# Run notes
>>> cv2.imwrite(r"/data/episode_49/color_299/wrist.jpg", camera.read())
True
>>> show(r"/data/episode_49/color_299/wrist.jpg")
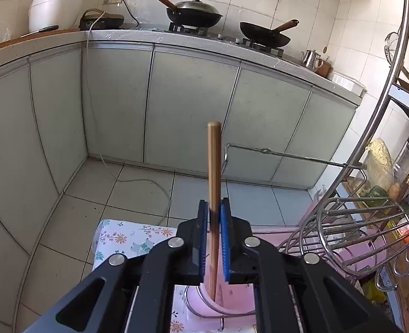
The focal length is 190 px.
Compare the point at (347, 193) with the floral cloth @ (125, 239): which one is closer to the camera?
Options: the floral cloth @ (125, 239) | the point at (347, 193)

the floral cloth @ (125, 239)

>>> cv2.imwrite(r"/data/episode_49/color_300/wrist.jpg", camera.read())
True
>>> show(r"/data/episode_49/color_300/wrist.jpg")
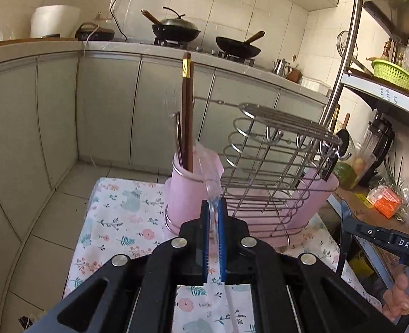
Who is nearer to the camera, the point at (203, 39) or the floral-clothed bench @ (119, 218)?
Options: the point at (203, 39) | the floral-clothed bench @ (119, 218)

the floral-clothed bench @ (119, 218)

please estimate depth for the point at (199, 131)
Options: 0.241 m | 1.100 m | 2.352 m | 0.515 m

1.100 m

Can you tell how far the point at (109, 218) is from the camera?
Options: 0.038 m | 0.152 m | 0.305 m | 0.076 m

0.305 m

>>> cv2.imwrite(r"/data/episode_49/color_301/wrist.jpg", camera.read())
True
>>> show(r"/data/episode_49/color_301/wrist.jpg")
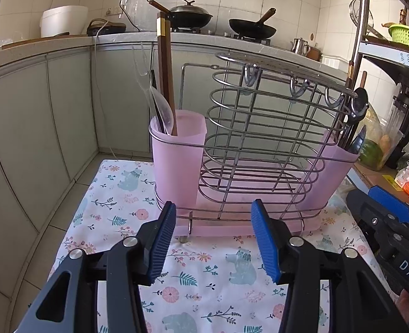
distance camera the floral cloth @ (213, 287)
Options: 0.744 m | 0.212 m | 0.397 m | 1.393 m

0.212 m

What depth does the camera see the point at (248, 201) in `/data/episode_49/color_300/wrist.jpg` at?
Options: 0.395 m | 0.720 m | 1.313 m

0.395 m

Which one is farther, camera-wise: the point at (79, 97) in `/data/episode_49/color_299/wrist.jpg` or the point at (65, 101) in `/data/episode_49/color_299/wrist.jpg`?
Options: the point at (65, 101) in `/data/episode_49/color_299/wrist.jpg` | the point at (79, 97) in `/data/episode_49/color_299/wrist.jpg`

the point at (79, 97) in `/data/episode_49/color_299/wrist.jpg`

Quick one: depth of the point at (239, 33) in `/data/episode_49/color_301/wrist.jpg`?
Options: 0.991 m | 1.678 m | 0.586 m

0.991 m

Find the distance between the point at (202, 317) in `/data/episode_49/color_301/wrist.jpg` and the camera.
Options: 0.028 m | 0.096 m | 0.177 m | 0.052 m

0.177 m

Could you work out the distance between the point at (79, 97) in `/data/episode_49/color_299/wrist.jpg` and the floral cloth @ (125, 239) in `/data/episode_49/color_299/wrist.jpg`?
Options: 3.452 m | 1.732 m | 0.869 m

0.869 m

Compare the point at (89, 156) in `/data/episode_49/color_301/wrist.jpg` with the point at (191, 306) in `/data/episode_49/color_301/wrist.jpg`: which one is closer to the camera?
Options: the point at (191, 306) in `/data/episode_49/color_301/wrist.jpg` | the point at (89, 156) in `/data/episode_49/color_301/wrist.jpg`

the point at (191, 306) in `/data/episode_49/color_301/wrist.jpg`

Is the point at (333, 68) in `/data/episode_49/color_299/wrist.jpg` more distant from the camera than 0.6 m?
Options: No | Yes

Yes

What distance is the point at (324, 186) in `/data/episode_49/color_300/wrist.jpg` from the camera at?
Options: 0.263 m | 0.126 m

0.263 m

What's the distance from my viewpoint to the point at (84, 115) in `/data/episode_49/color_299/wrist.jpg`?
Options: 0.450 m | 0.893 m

0.893 m

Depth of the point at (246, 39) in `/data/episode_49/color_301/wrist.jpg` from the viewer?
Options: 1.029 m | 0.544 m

1.029 m

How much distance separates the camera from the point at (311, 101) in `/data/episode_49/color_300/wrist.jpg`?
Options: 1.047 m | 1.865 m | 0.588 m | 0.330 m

1.047 m

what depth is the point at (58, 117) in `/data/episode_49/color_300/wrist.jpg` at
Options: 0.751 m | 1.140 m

0.751 m

